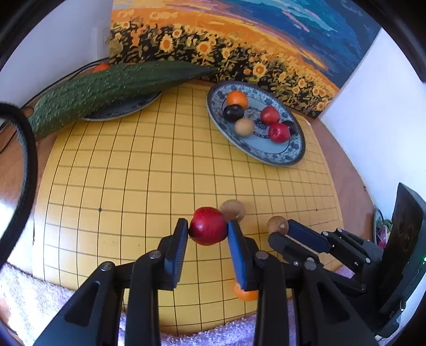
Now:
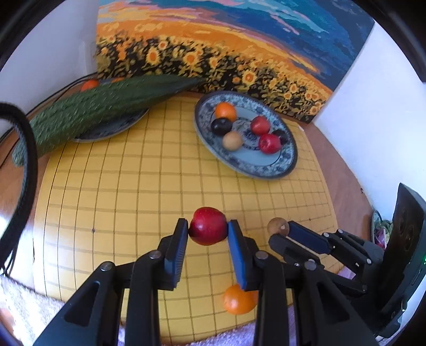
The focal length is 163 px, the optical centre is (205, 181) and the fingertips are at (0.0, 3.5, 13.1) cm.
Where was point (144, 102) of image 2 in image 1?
[158, 84]
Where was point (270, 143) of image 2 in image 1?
[280, 132]
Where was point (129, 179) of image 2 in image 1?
[140, 159]
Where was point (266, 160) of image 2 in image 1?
[276, 148]
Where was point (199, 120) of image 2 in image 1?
[211, 106]
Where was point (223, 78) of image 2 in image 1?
[234, 69]
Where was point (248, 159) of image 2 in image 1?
[258, 146]
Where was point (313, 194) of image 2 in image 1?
[319, 185]
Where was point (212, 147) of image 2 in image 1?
[224, 131]
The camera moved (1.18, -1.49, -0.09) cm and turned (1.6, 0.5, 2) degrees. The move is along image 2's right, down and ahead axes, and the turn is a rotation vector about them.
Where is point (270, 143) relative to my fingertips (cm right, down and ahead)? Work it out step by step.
Match in image 1: (280, 132)
Lens distortion: too large to triangulate
Depth by eye ≈ 21.0 cm
Right of the camera ≈ 9.0 cm
Down from the camera ≈ -5.2 cm
Offset = (right, down, depth) − fingertips = (9.0, -5.2, 21.0) − (0.0, 3.5, 13.1) = (9.0, -8.7, 7.9) cm
Between the fingers? no
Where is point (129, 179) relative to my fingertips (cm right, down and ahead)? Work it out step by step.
Match in image 1: (140, 159)
Lens distortion: too large to triangulate
Depth by eye ≈ 16.6 cm
Right of the camera ≈ -8.4 cm
Down from the camera ≈ -0.2 cm
Offset = (right, down, depth) − fingertips = (-8.4, -0.2, 16.6) − (0.0, 3.5, 13.1) = (-8.4, -3.7, 3.5) cm
Between the fingers? no
